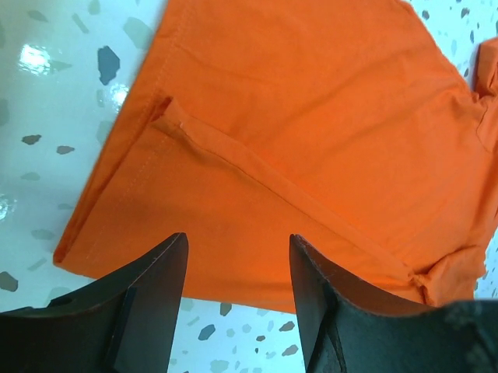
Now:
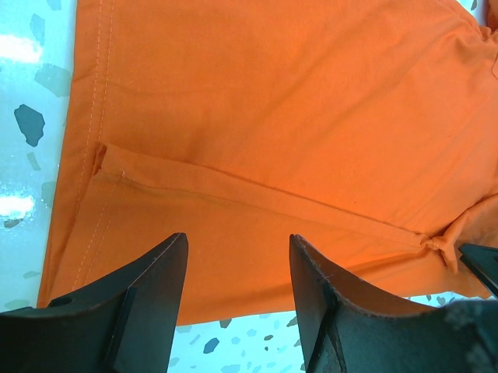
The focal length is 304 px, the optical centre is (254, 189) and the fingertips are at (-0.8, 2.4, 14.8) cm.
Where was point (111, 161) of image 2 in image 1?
[174, 110]
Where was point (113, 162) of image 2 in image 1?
[175, 111]
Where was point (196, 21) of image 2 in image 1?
[260, 20]
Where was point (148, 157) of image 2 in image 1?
[198, 121]
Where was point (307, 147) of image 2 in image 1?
[327, 153]
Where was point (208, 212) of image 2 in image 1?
[236, 187]
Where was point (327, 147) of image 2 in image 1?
[343, 158]
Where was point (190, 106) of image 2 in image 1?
[241, 88]
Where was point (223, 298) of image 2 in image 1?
[230, 281]
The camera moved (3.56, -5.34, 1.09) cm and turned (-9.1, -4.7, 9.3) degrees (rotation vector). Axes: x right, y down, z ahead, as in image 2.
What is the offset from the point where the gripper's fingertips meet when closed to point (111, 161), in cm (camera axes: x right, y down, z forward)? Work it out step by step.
Same point in image 1: (174, 110)
Lens distortion: small
With the camera's turn undone = (174, 110) rotated by (9.1, 4.7, -9.3) degrees = (181, 71)
Parallax in y = 71 - 161 = -90 px
Pixels from centre = 71 - 189 = -118 px
Depth = (focal length * move down - pixels from centre * move ahead) / parallax = (304 * (-5.34) - (-118) * 1.09) / (-90) = (-1623.36 - (-128.62)) / (-90) = -1494.74 / (-90) = 16.6 cm
Right of the camera = (x - centre x) * depth / focal length = (111 - 254) * 16.6 / 304 = -7.8 cm
Down from the camera = (y - centre y) * depth / focal length = (161 - 189) * 16.6 / 304 = -1.5 cm
From the fingertips = (right, down, depth) - fingertips = (-7.8, -1.5, 16.6) - (-0.8, 2.4, 14.8) = (-7.0, -3.9, 1.8) cm
Would closing now pinch that exact spot? no
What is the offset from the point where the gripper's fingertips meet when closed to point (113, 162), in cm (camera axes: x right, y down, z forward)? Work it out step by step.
Same point in image 1: (175, 111)
Lens distortion: small
With the camera's turn undone = (175, 111) rotated by (9.1, 4.7, -9.3) degrees = (182, 72)
Parallax in y = 72 - 162 = -90 px
Pixels from centre = 72 - 189 = -117 px
Depth = (focal length * move down - pixels from centre * move ahead) / parallax = (304 * (-5.34) - (-117) * 1.09) / (-90) = (-1623.36 - (-127.53)) / (-90) = -1495.83 / (-90) = 16.6 cm
Right of the camera = (x - centre x) * depth / focal length = (113 - 254) * 16.6 / 304 = -7.7 cm
Down from the camera = (y - centre y) * depth / focal length = (162 - 189) * 16.6 / 304 = -1.5 cm
From the fingertips = (right, down, depth) - fingertips = (-7.7, -1.5, 16.6) - (-0.8, 2.4, 14.8) = (-6.9, -3.9, 1.8) cm
Would closing now pinch that exact spot? no
